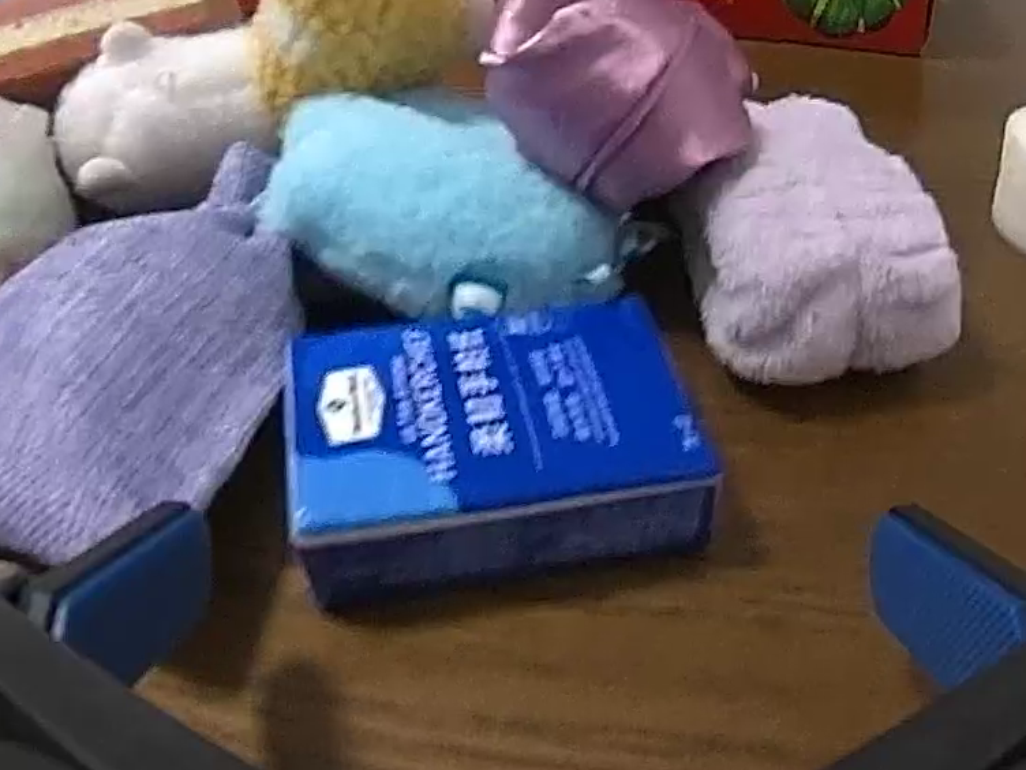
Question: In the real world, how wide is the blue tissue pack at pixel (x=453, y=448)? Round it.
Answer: 7 centimeters.

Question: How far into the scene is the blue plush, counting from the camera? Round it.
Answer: 22 centimeters.

